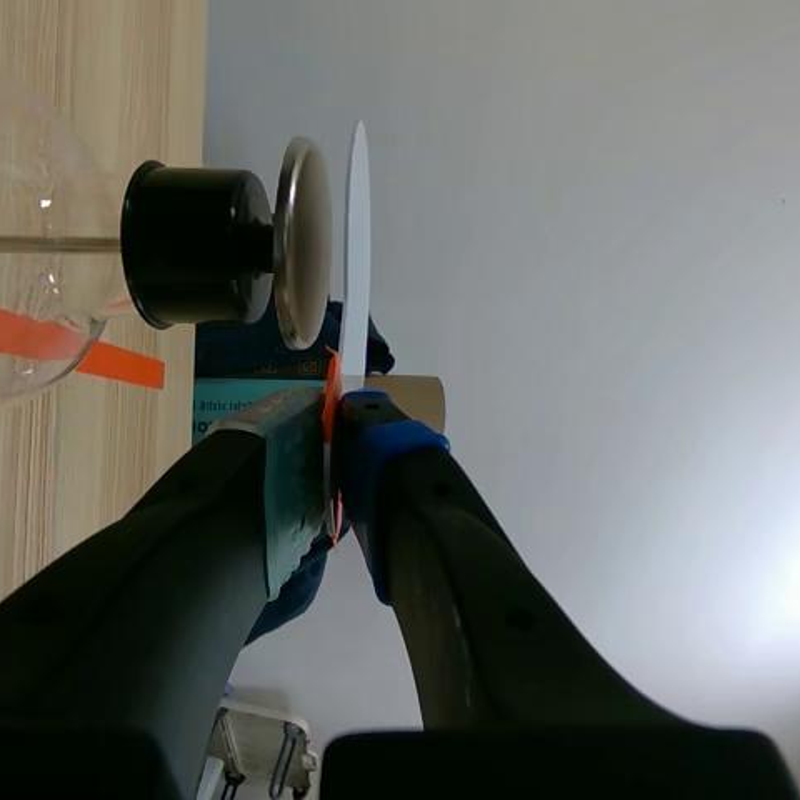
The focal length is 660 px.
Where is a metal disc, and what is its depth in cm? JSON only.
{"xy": [302, 212], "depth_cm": 13.8}
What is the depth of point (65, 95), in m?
0.326
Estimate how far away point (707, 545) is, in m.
1.420
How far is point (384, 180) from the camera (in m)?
0.953
